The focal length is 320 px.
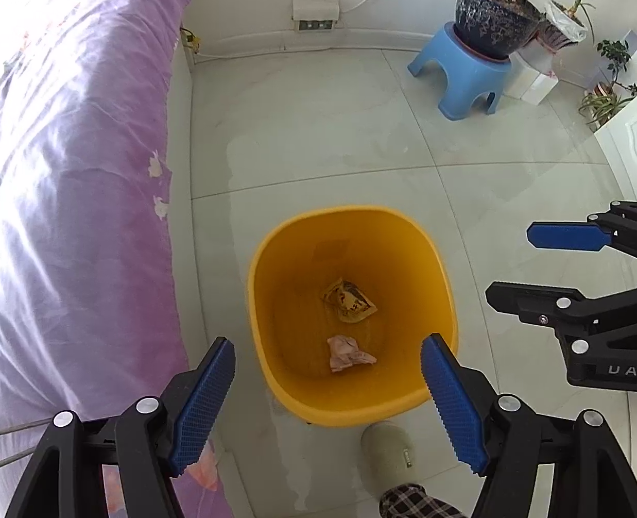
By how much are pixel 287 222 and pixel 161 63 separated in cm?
31.5

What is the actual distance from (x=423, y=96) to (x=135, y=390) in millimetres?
1044

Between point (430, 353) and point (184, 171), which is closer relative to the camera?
point (430, 353)

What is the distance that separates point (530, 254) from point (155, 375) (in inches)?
36.48

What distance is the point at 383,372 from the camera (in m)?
0.416

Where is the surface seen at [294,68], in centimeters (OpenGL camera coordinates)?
(-8.1, 59.9, -87.0)

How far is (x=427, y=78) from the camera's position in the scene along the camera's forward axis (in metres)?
0.916

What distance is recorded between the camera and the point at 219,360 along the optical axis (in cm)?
10.2

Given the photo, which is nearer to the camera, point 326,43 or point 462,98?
point 462,98

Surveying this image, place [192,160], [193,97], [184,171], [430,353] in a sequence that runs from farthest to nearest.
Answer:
[193,97], [192,160], [184,171], [430,353]

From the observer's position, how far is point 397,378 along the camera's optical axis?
362 mm

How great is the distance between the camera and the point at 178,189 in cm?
60.5

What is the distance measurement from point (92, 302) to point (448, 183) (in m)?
0.833

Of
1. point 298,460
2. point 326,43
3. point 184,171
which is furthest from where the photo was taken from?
point 326,43

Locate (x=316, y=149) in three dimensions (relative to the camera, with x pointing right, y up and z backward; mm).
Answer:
(-6, 282, -786)

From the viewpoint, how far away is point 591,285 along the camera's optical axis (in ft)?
2.516

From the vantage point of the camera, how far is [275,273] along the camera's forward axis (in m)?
0.400

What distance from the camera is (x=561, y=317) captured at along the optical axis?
10.3 cm

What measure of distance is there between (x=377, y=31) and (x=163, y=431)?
1.171 metres

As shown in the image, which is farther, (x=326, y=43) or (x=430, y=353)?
(x=326, y=43)

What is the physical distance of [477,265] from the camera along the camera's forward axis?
2.422ft

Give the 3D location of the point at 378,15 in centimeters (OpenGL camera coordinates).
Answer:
(18.9, 80.0, -80.3)

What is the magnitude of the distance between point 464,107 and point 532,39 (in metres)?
0.464
